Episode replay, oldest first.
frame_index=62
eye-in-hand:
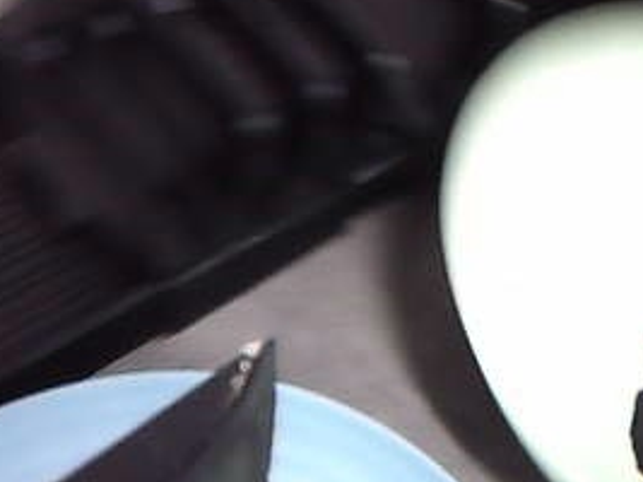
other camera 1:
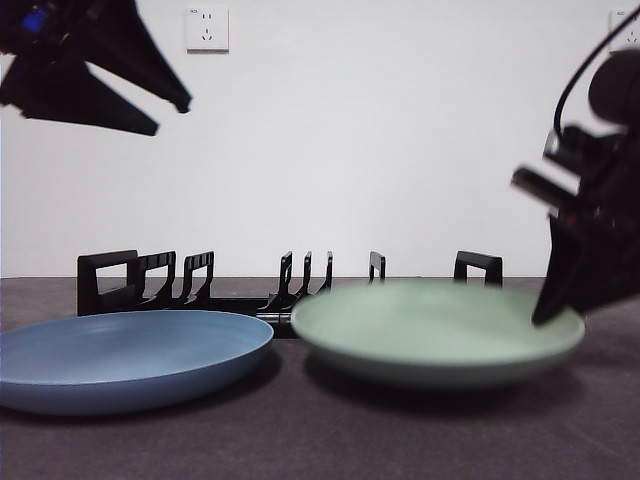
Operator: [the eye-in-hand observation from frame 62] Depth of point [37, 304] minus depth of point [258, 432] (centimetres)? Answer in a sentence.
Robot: Point [37, 304] is 20.5 cm farther back.
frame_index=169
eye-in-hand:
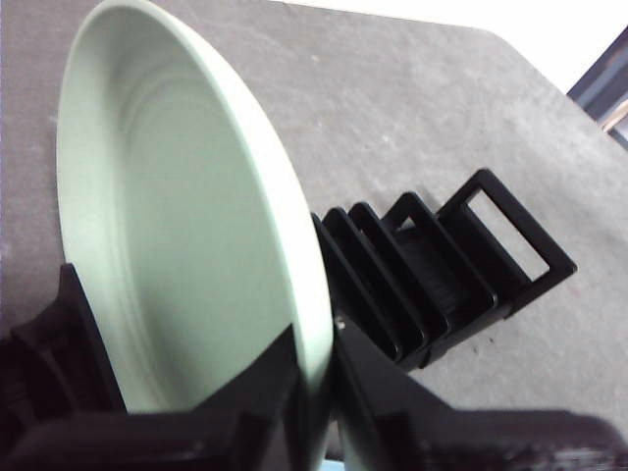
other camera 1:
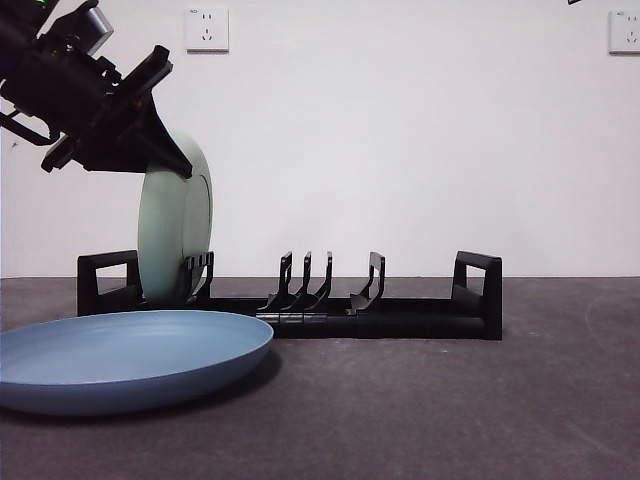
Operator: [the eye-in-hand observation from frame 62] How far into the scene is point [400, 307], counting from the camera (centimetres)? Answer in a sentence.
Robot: It's about 36.5 cm away.
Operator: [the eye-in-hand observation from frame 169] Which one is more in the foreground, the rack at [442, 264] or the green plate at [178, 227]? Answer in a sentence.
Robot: I'd say the green plate.
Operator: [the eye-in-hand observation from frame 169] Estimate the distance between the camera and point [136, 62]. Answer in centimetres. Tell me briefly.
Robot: 17.0 cm, roughly.
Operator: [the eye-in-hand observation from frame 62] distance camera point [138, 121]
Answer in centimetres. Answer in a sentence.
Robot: I'd say 35.8 cm.
